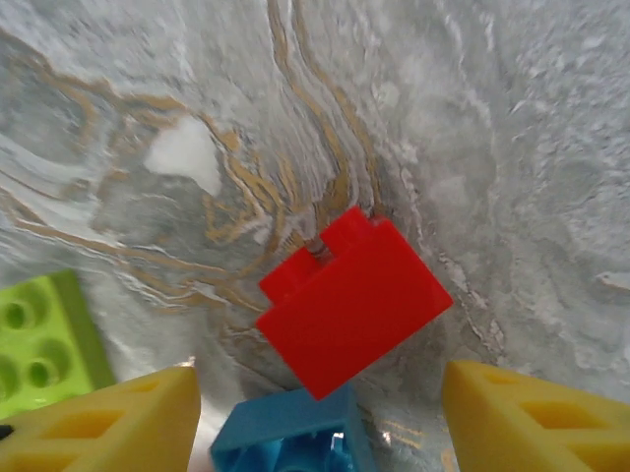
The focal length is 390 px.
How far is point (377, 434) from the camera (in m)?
0.104
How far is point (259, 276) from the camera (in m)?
0.103
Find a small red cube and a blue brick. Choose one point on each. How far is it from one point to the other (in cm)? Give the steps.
Small red cube: pixel (342, 310), depth: about 7.0 cm
Blue brick: pixel (285, 432), depth: about 8.0 cm
Offset across the image: about 3.0 cm
Depth offset = 8.0 - 7.0 = 1.0 cm
Straight-line distance = sqrt(offset across the image^2 + depth offset^2) = sqrt(3.0^2 + 1.0^2) = 3.2 cm
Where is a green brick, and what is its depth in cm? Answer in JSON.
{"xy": [53, 359], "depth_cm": 10.1}
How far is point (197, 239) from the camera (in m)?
0.104
